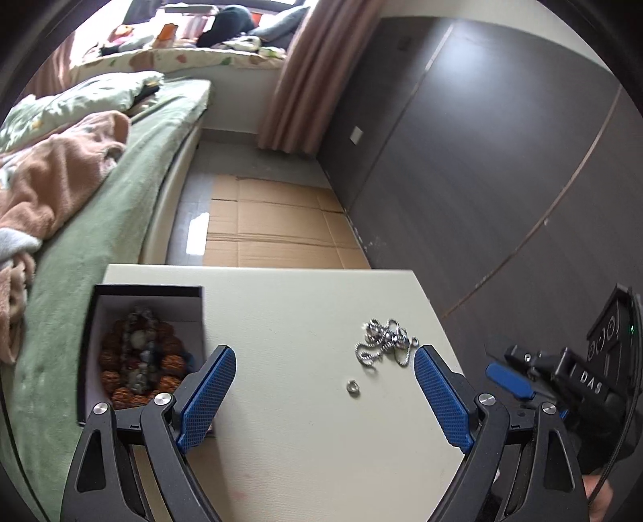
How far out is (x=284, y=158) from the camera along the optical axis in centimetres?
147.8

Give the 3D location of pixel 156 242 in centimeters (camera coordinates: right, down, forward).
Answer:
(-40.0, -8.8, 49.0)

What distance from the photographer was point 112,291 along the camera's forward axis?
0.488ft

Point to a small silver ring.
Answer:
(353,386)

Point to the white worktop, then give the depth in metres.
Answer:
[306, 442], 0.184 metres

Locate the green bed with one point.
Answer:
[101, 225]

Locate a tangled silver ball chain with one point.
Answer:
(384, 341)

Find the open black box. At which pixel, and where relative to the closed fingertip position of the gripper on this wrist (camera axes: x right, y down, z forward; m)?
(143, 295), offset (-0.149, -0.021, 0.035)

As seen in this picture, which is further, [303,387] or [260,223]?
[260,223]

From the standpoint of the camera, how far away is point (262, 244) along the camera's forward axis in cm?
93.5

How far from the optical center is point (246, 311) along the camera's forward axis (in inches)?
9.73

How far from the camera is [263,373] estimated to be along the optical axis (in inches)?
8.41

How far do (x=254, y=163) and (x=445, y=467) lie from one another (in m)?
1.54

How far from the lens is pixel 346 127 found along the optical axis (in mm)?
1254

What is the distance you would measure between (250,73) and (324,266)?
1259 mm

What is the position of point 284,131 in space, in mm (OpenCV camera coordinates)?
(-241, -920, 1321)

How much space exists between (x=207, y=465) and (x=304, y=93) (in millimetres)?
1571

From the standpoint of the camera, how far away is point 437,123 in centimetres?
68.7

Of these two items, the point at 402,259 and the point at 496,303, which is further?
the point at 402,259

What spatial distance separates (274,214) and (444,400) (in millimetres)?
1090

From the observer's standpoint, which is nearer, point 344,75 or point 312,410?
point 312,410

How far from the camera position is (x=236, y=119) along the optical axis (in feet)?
4.19
